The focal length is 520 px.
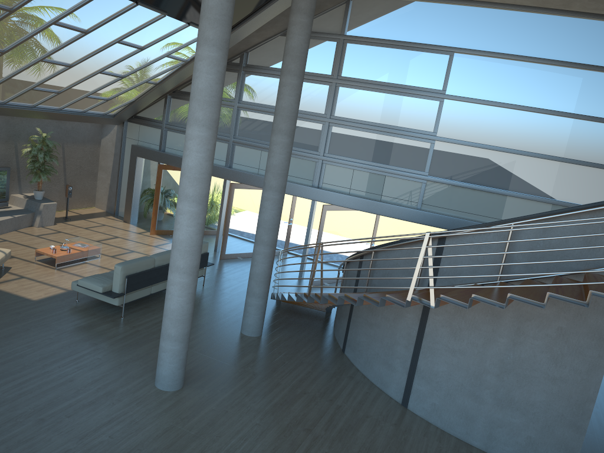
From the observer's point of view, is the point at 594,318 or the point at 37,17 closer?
the point at 594,318

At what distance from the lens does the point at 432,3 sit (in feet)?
36.3

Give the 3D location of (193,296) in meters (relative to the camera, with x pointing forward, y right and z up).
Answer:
(6.74, -1.40, -0.91)

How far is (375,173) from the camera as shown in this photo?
1193cm

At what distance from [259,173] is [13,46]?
19.3ft

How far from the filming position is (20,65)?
10048 millimetres

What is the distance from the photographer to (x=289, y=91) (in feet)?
26.9

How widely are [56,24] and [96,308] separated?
4.89 metres

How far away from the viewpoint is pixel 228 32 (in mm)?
6108

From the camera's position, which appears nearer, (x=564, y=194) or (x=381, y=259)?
(x=381, y=259)

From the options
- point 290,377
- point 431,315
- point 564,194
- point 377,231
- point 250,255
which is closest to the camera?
point 431,315

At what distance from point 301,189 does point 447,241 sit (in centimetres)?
580

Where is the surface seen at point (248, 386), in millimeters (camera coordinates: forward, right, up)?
(7346, -750, -2249)

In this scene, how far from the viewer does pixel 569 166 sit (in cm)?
1079

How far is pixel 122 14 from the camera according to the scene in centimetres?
919

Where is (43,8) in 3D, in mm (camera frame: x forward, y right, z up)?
(8332, -4120, 3472)

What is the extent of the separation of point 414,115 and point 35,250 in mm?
8835

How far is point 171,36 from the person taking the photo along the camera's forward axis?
1074 cm

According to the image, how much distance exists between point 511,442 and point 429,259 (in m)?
2.77

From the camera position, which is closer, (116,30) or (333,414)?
(333,414)

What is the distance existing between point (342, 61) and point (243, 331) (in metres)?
6.54

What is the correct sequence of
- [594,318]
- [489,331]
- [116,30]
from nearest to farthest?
[594,318] → [489,331] → [116,30]

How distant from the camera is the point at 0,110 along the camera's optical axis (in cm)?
1174
